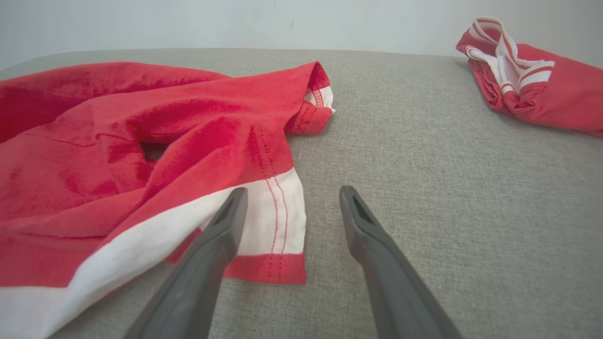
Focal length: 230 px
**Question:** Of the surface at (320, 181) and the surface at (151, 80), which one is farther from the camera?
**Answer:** The surface at (151, 80).

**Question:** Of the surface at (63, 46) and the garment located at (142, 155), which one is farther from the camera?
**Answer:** The surface at (63, 46).

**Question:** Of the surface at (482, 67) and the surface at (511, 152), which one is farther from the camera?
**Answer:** The surface at (482, 67).

